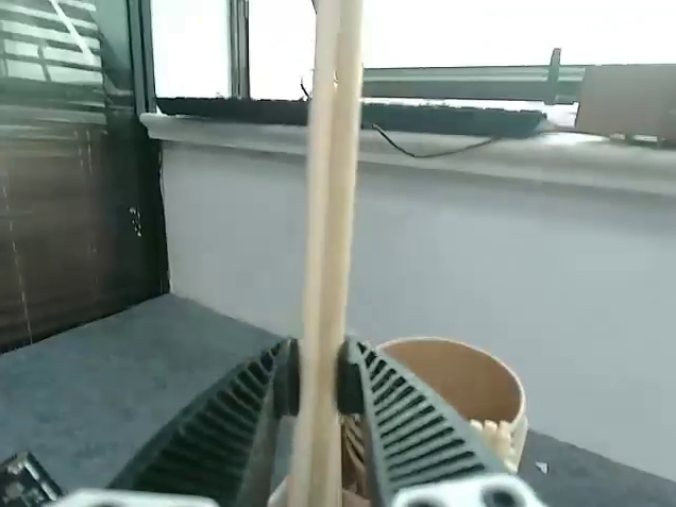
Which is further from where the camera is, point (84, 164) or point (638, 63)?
point (84, 164)

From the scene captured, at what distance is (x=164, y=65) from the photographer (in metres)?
0.68

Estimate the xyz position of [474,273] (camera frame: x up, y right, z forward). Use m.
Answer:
(-0.019, 0.129, 0.448)

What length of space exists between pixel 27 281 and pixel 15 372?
120mm

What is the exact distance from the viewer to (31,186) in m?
0.59

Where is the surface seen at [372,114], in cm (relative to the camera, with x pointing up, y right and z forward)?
(12.9, 3.2, 44.4)

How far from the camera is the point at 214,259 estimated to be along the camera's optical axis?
693mm

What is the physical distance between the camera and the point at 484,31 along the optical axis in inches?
24.17

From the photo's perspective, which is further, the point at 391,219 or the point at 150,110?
the point at 150,110

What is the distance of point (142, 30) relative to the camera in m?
0.65

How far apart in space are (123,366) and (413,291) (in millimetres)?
341

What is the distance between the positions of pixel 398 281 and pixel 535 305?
0.14 m

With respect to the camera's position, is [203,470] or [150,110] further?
[150,110]

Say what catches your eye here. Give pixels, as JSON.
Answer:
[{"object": "chopstick", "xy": [330, 189]}, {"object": "brown paper cup", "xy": [456, 384]}]

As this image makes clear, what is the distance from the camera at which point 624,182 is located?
330 millimetres

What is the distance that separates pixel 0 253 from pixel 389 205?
0.46m

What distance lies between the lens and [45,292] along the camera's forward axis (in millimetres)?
624

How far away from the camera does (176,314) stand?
2.269 feet
